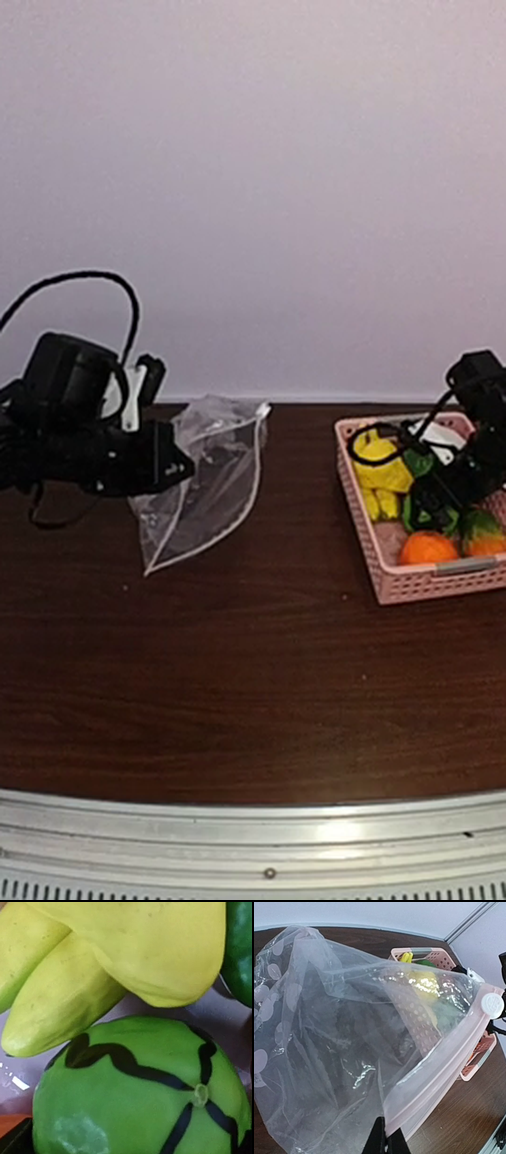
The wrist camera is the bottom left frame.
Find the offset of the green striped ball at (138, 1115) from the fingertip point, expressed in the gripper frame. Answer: 0.002 metres left, 0.032 metres up, 0.016 metres back
